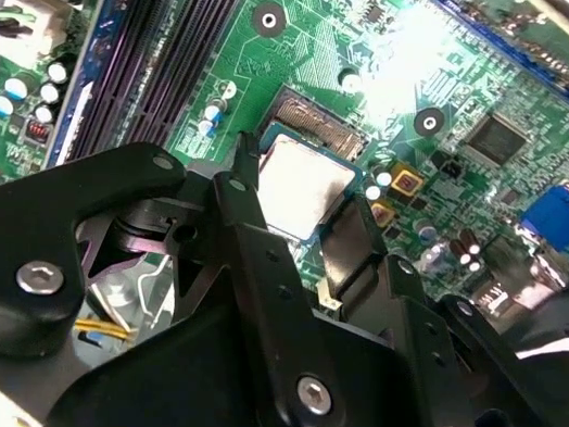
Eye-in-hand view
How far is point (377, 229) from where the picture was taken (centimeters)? The camera is 14.3 cm from point (377, 229).
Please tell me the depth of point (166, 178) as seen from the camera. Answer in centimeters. It's about 10.3 cm away.
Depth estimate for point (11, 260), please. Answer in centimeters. Maybe 6.4 cm.
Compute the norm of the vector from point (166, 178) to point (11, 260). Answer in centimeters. I get 4.4 cm.
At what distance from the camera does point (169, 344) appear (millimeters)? Estimated at 68 mm.
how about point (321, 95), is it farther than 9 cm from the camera Yep
